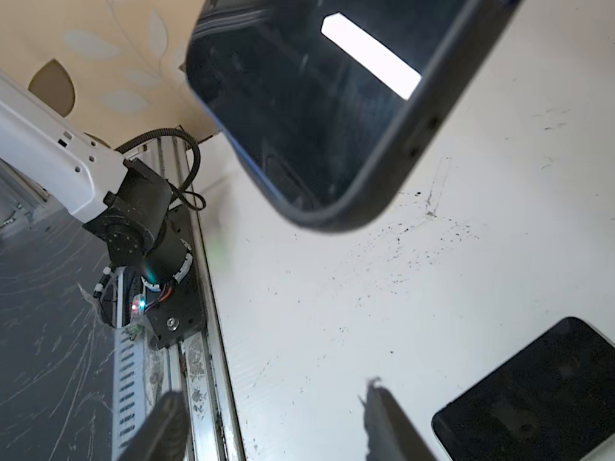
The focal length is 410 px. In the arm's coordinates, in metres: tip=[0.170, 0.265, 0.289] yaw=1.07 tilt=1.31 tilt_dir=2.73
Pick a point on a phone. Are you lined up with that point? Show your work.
Phone: at (569, 391)
Spot straight below the gripper: below the image
Error right in the image ~ 0.140 m
Error up in the image ~ 0.084 m
Image right, in the arm's axes = (cos(yaw), sin(yaw)) = (cos(1.07), sin(1.07)) = (0.480, 0.877)
Image up, in the arm's axes = (-sin(yaw), cos(yaw)) = (-0.877, 0.480)
Move = error right * image right + error up * image up = 0.140 * (0.480, 0.877) + 0.084 * (-0.877, 0.480) = (-0.006, 0.163) m
Goal = tip + move = (0.170, 0.265) + (-0.006, 0.163) = (0.164, 0.428) m
Distance to move = sqrt((-0.006)**2 + 0.163**2) = 0.163 m
Lined up (within 0.02 m)? 0.163 >= 0.02, so no
